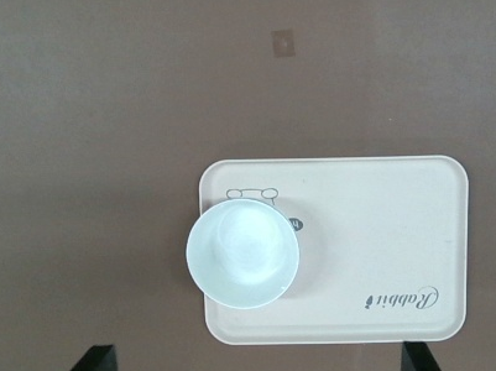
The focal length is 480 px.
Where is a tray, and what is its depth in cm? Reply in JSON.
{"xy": [380, 221], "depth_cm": 55.6}
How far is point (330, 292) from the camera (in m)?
0.566
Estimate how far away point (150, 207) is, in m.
0.560
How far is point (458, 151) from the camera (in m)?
0.547
